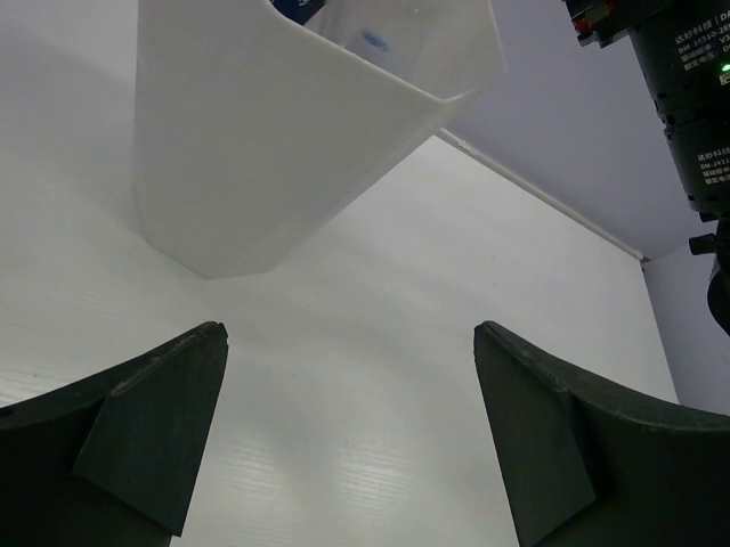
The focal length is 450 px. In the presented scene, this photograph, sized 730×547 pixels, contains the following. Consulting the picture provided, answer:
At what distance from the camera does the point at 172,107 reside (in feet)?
0.835

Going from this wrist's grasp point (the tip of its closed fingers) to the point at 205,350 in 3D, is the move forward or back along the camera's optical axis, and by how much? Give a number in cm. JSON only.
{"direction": "back", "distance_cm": 1.8}

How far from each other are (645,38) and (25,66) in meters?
0.496

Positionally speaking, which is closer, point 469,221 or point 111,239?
point 111,239

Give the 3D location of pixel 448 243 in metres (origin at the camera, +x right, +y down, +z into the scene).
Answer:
(0.113, -0.052, 0.629)

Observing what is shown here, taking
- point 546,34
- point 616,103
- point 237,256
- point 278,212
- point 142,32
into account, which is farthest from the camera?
point 616,103

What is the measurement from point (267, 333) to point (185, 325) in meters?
0.075

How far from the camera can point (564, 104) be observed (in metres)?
0.707

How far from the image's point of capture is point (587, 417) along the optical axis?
0.074 metres

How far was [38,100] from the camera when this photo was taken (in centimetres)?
40.0

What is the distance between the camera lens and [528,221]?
0.775 meters

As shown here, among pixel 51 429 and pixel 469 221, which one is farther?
pixel 469 221

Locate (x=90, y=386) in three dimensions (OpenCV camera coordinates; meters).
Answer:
(-0.056, 0.022, 0.090)

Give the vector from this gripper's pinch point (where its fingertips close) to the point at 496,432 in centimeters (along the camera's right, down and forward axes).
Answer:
(4.2, 2.7, -2.3)

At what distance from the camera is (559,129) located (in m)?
0.748

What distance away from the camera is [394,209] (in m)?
0.597

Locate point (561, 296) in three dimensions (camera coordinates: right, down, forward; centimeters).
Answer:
(31.9, 2.8, 73.1)

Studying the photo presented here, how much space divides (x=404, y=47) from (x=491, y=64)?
85mm

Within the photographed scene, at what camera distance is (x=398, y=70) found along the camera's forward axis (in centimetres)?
34.2

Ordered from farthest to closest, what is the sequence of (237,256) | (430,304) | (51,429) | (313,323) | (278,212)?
(430,304) > (313,323) > (237,256) > (278,212) > (51,429)

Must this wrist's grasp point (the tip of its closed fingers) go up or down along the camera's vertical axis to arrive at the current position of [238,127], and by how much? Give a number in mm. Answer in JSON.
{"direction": "up", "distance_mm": 98}

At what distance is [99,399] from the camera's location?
0.083 metres

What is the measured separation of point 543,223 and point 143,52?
27.80 inches

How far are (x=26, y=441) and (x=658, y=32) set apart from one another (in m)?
0.272

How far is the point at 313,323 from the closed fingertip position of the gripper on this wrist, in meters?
0.313

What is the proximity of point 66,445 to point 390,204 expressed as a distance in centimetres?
54.6

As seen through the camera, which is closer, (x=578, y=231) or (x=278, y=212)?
(x=278, y=212)
